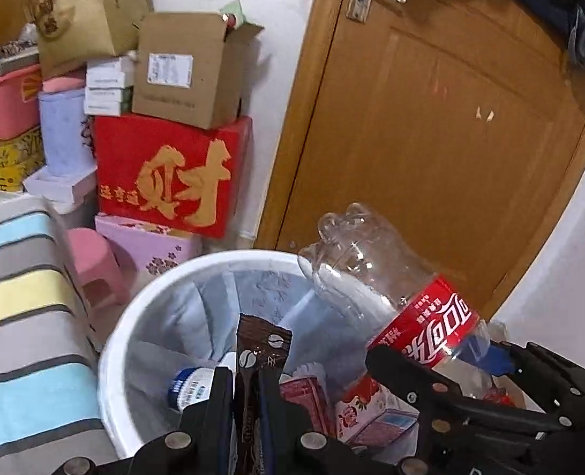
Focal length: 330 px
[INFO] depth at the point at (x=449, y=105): 0.716 metres
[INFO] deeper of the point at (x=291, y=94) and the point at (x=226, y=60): The point at (x=291, y=94)
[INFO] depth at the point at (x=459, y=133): 0.747 metres
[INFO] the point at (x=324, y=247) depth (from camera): 0.169 metres
